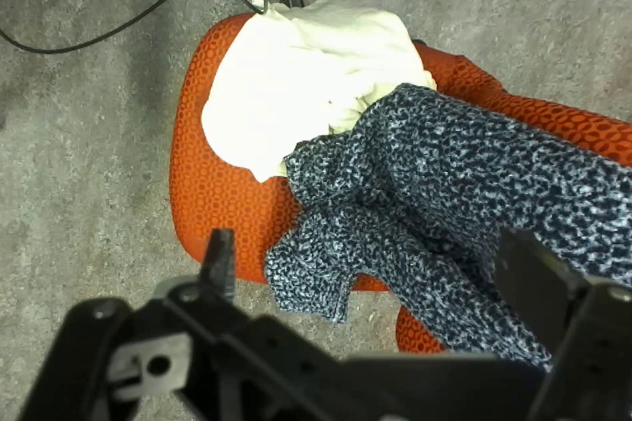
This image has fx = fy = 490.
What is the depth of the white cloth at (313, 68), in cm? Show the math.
True size: about 36.2 cm
Edge pixels: (204, 133), (399, 19)
Size in pixels = sqrt((399 - 204)^2 + (133 - 19)^2) = 226 px
Depth = focal length * true size / size in pixels = 490 * 36.2 / 226 = 78.5 cm
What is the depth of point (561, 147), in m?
0.479
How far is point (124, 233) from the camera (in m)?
1.436
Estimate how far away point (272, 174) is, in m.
0.878
